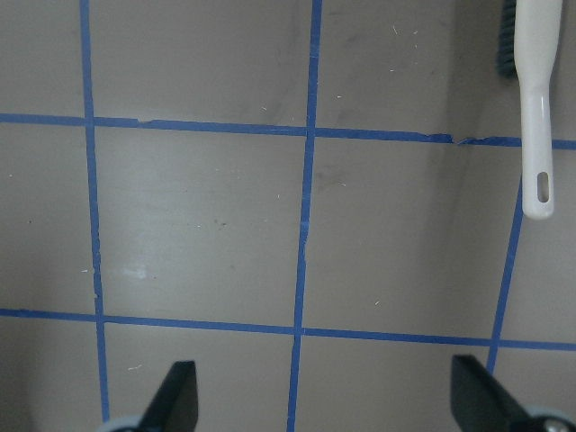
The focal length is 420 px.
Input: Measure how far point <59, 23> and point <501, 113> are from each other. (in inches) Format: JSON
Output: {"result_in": 18.7}
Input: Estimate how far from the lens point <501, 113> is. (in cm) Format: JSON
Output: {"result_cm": 44.0}
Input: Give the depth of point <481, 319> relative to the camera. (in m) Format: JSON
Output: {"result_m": 0.495}
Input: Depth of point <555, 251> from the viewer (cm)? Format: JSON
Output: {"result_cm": 47.2}
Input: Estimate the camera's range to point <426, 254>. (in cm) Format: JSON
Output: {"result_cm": 47.9}
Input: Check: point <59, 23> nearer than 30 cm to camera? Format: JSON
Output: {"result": false}
